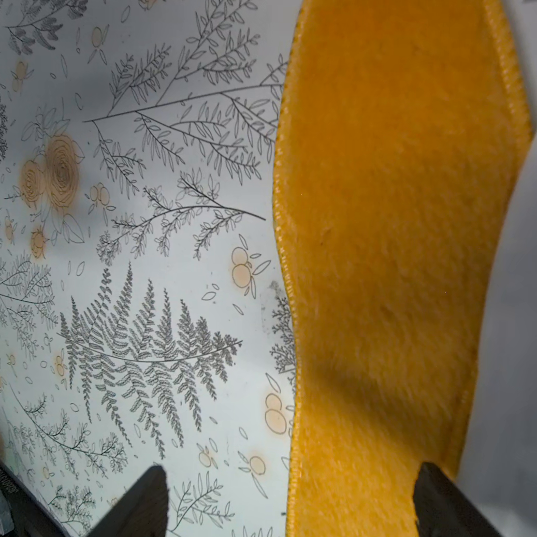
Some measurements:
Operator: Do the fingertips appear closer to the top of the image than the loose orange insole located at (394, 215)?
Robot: No.
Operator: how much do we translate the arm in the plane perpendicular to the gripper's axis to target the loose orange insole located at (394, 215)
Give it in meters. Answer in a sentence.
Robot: The lateral and vertical move bringing the gripper in line with the loose orange insole located at (394, 215) is 0.033 m right and 0.057 m up.
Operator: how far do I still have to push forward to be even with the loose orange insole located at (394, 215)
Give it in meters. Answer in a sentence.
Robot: Looking down the gripper's axis, the fingertips are behind the loose orange insole located at (394, 215) by 0.045 m.
